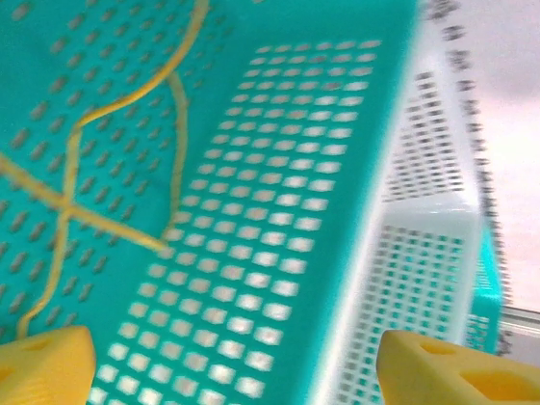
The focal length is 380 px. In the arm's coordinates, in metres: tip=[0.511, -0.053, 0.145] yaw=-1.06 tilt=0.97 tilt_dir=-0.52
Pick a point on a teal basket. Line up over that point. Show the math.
Teal basket: pixel (210, 327)
Going straight down, the gripper lands at: (34, 283)
Error right in the picture ~ 0.051 m
Error up in the picture ~ -0.019 m
Picture right, in the arm's axes = (cos(yaw), sin(yaw)) = (cos(-1.06), sin(-1.06)) = (0.489, -0.872)
Picture up, in the arm's axes = (-sin(yaw), cos(yaw)) = (0.872, 0.489)
Move = error right * picture right + error up * picture up = 0.051 * (0.489, -0.872) + (-0.019) * (0.872, 0.489) = (0.008, -0.054) m
Goal = tip + move = (0.511, -0.053) + (0.008, -0.054) = (0.519, -0.107) m
Length of the move = sqrt(0.008**2 + (-0.054)**2) = 0.055 m
Lined up before moving (within 0.02 m)? 0.055 >= 0.02, so no
